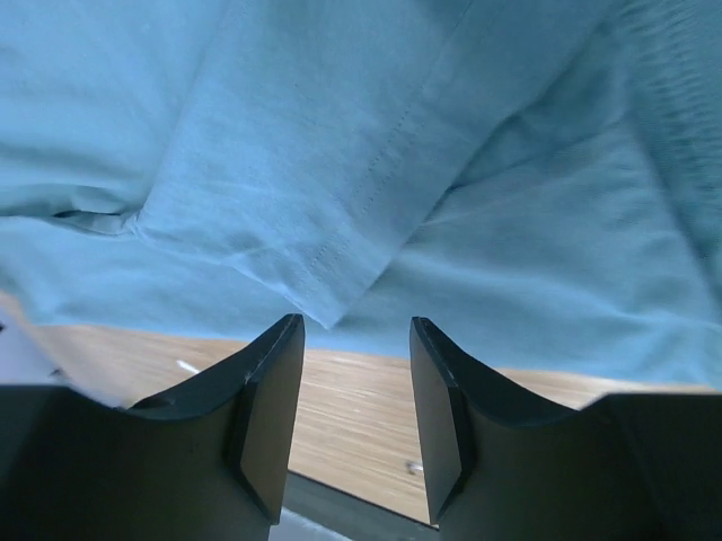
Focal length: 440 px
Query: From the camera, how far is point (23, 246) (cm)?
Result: Roughly 42.8 cm from the viewpoint.
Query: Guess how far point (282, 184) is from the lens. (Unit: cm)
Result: Point (282, 184) sits about 19.1 cm away.
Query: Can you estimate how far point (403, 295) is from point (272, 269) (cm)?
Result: Somewhere around 6.5 cm.
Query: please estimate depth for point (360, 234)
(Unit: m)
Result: 0.193 m or so.
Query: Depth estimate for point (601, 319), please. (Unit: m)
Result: About 0.166 m.
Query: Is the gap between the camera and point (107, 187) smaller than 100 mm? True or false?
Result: False
